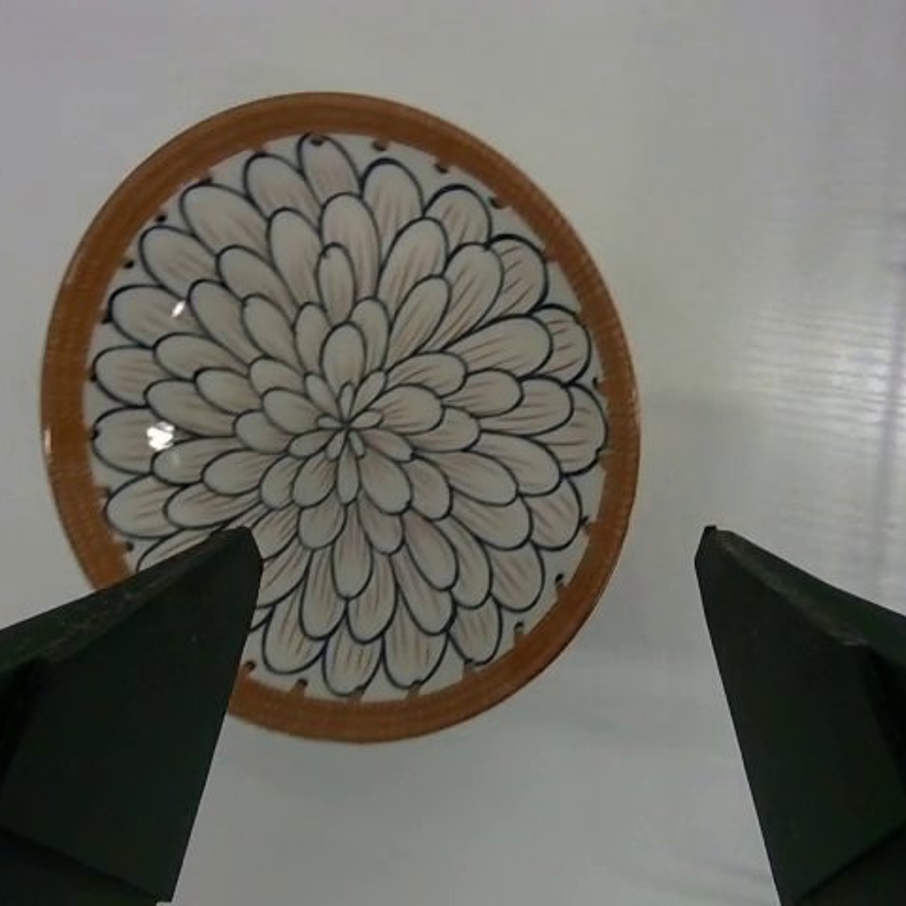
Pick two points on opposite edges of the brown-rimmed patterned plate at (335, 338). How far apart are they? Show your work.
Real size ≈ 20.3 cm
Opposite edges: (112, 198), (579, 627)
Size in pixels = √((579 − 112)² + (627 − 198)²) = 634 px
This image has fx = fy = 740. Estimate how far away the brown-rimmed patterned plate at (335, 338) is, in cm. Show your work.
Distance = focal length × real size / size in pixels = 740 × 20.3 / 634 = 23.7 cm
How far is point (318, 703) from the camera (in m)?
0.251
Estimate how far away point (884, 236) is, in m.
0.218
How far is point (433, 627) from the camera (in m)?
0.253
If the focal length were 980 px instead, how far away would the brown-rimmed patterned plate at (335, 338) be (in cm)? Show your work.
Distance = focal length × real size / size in pixels = 980 × 20.3 / 634 = 31.4 cm
